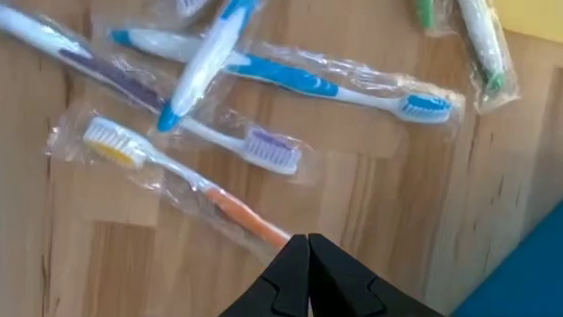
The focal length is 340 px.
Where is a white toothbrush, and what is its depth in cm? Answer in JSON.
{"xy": [263, 149], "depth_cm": 17.7}
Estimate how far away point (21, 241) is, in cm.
16.3
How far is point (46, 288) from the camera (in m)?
0.166
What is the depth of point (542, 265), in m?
0.187
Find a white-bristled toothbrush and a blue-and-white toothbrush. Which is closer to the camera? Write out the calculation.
White-bristled toothbrush: at (206, 63), depth ≈ 16.5 cm
Blue-and-white toothbrush: at (424, 108), depth ≈ 18.9 cm
Depths: 16.5 < 18.9
Closer to the camera: white-bristled toothbrush
